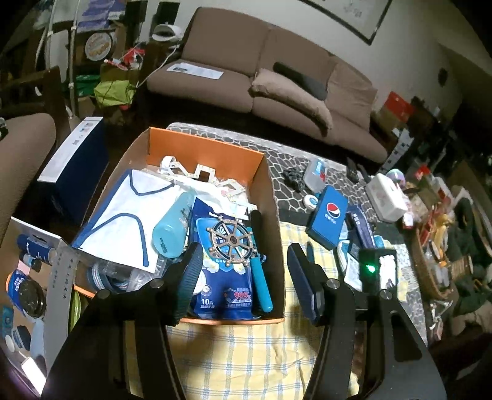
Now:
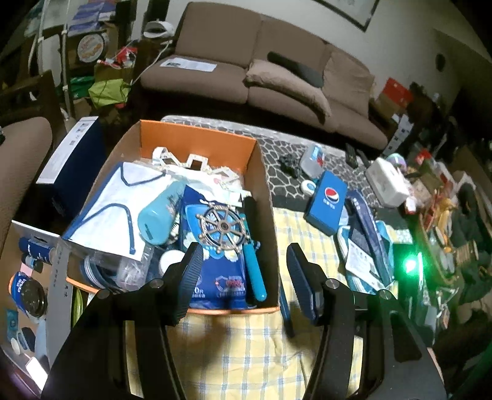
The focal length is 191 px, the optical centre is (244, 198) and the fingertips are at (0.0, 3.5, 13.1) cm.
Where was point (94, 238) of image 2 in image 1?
[105, 248]
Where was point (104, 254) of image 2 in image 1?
[117, 266]
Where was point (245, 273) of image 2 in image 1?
[252, 285]
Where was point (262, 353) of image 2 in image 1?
[263, 361]
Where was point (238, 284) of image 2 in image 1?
[245, 295]
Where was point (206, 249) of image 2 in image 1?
[215, 261]
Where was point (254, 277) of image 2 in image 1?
[260, 288]
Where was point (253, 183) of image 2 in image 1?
[259, 196]
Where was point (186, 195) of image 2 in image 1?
[196, 208]
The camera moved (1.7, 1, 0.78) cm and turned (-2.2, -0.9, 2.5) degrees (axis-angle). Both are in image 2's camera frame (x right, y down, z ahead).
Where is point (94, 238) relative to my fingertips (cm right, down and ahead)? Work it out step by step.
In image 1: (105, 248)
Lens distortion: too large to triangulate
Depth ≈ 14.4 cm
Right of the camera ≈ -15.0 cm
Down from the camera ≈ 4.0 cm
Offset = (right, down, depth) − fingertips = (-15.0, 4.0, 14.4) − (0.0, 3.5, 13.1) = (-15.0, 0.5, 1.3) cm
Would closing now pinch that exact spot? no
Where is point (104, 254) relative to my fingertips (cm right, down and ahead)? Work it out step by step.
In image 1: (117, 266)
Lens distortion: too large to triangulate
Depth ≈ 13.9 cm
Right of the camera ≈ -13.4 cm
Down from the camera ≈ 5.4 cm
Offset = (right, down, depth) − fingertips = (-13.4, 5.4, 13.9) − (0.0, 3.5, 13.1) = (-13.4, 1.9, 0.8) cm
Would closing now pinch that exact spot? no
